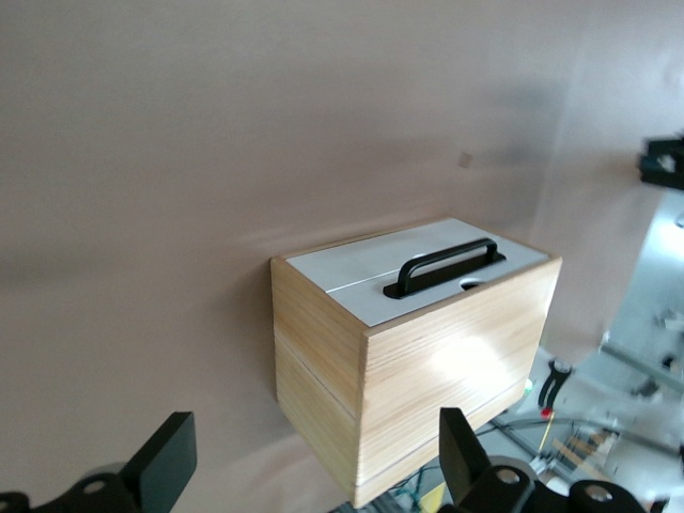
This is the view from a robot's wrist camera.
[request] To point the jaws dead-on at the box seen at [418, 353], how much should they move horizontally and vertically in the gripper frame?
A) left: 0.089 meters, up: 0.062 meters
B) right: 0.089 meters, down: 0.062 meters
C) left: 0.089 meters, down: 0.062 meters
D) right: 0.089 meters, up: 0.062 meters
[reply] B) right: 0.089 meters, down: 0.062 meters
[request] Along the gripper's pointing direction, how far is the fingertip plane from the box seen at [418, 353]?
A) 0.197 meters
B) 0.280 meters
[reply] B) 0.280 meters
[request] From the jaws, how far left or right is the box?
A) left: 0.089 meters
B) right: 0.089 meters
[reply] B) right: 0.089 meters
